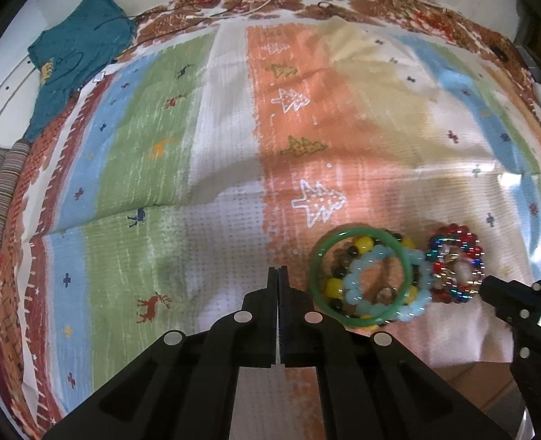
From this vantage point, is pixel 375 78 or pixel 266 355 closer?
pixel 266 355

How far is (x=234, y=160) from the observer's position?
18.9 cm

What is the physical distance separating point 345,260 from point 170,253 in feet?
0.422

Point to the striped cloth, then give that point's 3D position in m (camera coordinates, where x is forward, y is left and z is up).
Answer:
(147, 199), at (0.179, 0.112, 0.019)

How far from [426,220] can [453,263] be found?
0.045m

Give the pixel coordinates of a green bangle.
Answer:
(318, 271)

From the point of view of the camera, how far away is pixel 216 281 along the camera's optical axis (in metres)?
0.148

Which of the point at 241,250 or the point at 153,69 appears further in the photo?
the point at 153,69

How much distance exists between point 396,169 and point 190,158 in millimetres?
184

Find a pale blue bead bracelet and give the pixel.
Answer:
(367, 264)

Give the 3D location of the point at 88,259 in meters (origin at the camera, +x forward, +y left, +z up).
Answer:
(0.161, 0.179, -0.039)

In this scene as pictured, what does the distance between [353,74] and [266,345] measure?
0.302 metres

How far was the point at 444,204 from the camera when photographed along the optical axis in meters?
0.157

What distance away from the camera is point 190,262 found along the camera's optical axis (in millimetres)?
153

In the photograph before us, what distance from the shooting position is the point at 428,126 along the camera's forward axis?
0.188m

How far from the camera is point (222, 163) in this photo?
7.39 inches

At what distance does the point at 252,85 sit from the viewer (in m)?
0.225

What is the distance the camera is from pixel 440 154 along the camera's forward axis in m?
0.169

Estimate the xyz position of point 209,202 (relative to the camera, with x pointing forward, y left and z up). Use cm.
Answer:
(15.7, 4.4, 1.3)

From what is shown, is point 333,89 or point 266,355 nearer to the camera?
point 266,355
